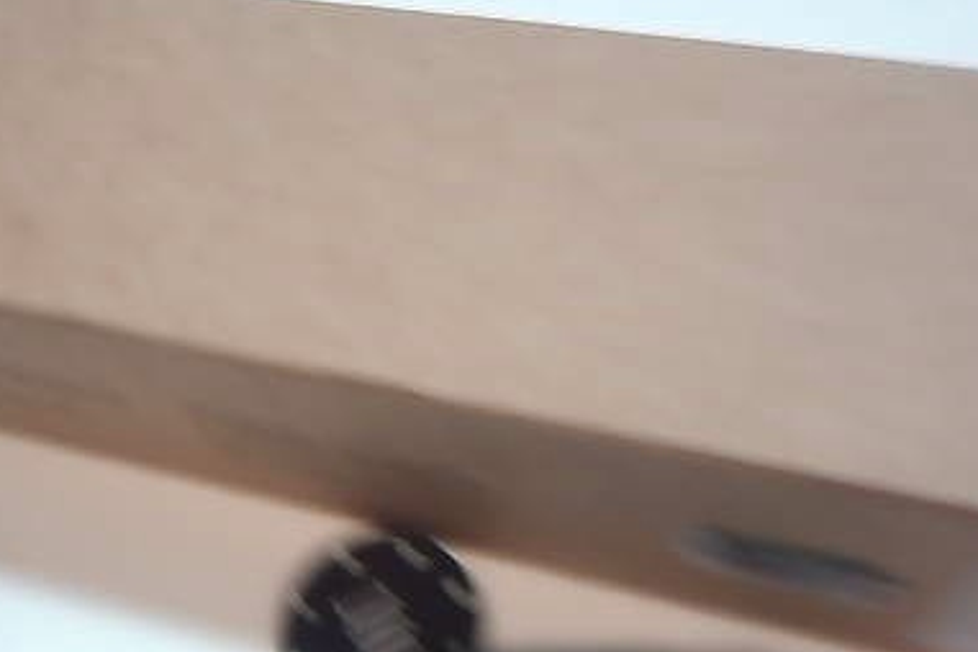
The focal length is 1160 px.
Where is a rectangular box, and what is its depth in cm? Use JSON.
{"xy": [740, 329], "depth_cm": 14.7}
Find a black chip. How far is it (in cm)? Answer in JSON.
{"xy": [381, 619], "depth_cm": 21.4}
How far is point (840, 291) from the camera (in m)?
0.145
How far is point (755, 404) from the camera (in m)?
0.143
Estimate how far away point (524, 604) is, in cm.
21.1
